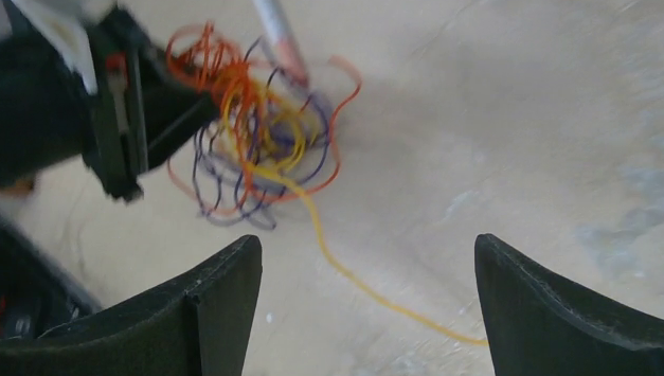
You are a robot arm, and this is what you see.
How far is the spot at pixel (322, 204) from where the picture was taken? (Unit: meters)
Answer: 0.314 meters
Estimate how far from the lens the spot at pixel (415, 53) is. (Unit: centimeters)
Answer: 27.9 centimeters
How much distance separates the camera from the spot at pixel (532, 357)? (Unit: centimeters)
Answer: 9.3 centimeters
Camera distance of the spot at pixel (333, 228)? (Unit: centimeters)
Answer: 31.0 centimeters
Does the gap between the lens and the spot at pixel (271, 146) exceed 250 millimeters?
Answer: Yep
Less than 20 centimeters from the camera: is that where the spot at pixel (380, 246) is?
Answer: Nope
